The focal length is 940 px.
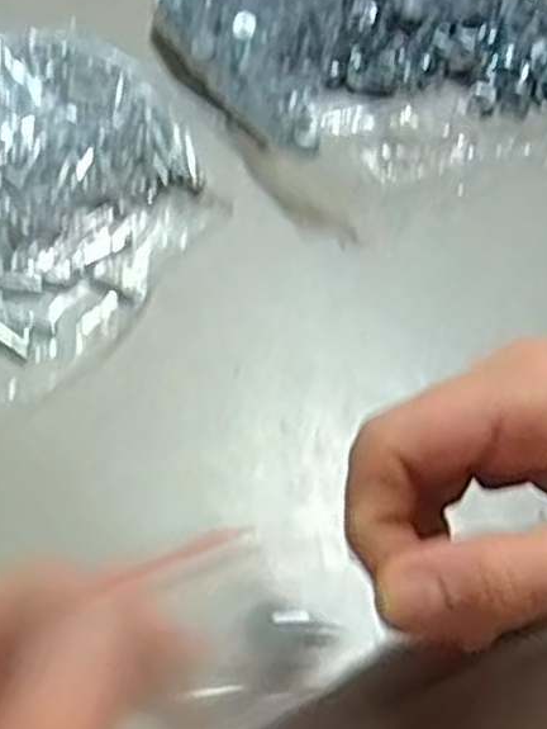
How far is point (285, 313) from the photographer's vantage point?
44.3 centimetres

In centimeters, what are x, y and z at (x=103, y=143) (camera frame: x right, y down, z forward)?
(-8.9, -11.4, 47.3)

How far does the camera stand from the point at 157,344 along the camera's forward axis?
0.437 metres

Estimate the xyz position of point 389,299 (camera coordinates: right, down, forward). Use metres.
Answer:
(0.054, -0.032, 0.445)

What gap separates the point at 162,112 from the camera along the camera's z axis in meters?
0.483

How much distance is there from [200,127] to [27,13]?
192mm

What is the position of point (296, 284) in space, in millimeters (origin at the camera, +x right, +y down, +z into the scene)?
(11, -39, 451)

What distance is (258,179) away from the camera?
0.483 meters

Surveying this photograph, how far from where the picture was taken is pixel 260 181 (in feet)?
1.580

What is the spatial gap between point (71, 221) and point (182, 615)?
0.273m

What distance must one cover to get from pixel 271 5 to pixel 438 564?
361 mm

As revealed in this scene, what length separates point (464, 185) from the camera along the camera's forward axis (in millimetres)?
479

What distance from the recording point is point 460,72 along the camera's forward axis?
1.728ft

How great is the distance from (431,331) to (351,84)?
0.168 meters

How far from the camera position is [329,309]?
444 millimetres

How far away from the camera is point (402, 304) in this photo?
445mm
